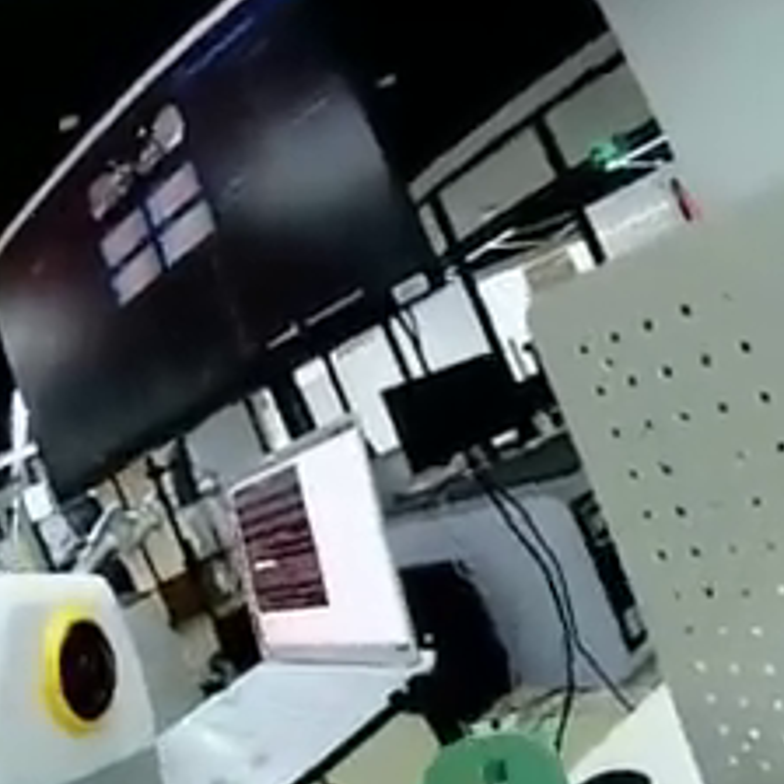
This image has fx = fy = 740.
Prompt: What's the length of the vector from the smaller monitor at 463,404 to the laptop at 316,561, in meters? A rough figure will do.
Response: 2.13 m

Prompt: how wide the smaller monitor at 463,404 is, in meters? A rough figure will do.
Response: 0.33 m

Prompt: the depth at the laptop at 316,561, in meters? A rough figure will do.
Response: 0.78 m

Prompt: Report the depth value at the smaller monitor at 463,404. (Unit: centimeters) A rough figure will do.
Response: 288 cm

